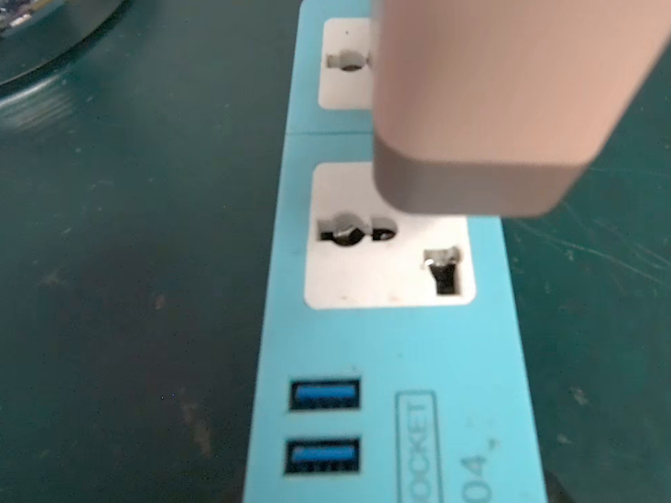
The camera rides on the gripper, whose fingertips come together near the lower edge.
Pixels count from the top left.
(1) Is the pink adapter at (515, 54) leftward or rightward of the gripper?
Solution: Right
